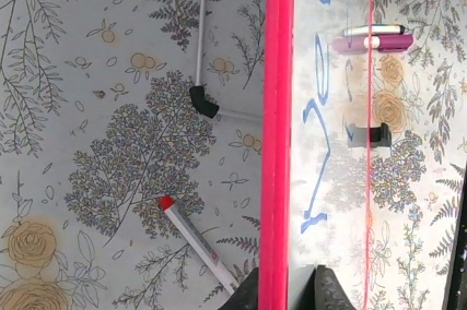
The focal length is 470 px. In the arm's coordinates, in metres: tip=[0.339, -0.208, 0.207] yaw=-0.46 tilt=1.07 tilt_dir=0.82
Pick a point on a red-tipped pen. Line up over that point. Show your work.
Red-tipped pen: at (196, 242)
Going straight down, the gripper lands at: (159, 279)
Gap right in the picture ≈ 0.022 m
Gap up in the picture ≈ 0.025 m
Picture right, in the arm's axes = (cos(yaw), sin(yaw)) = (cos(-0.46), sin(-0.46)) = (0.896, -0.444)
Picture up, in the arm's axes = (-sin(yaw), cos(yaw)) = (0.444, 0.896)
Move = gap right × picture right + gap up × picture up = 0.022 × (0.896, -0.444) + 0.025 × (0.444, 0.896) = (0.031, 0.013) m
New position = tip + move = (0.339, -0.208) + (0.031, 0.013) = (0.370, -0.195) m
Length of the move = √(0.031² + 0.013²) = 0.034 m
Lined up before the move (within 0.02 m)? 0.034 ≥ 0.02, so no
